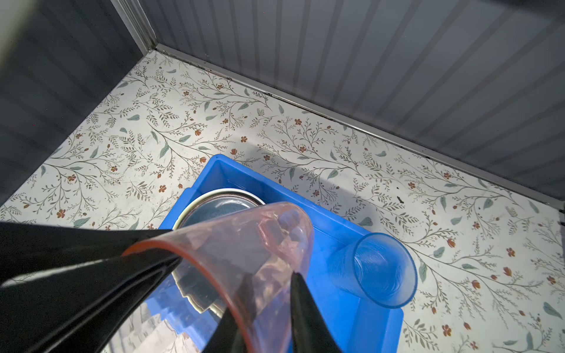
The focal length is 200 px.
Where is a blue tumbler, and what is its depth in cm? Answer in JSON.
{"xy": [387, 270], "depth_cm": 31.2}
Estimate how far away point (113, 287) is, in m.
0.069
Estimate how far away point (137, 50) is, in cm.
62.5
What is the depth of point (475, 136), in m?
0.431
